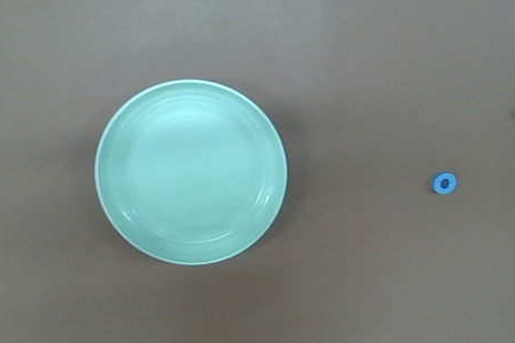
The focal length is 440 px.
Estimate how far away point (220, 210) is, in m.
0.490
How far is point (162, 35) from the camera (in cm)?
43.1
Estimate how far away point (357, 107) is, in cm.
46.0
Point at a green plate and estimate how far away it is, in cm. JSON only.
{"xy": [190, 172], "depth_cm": 47.5}
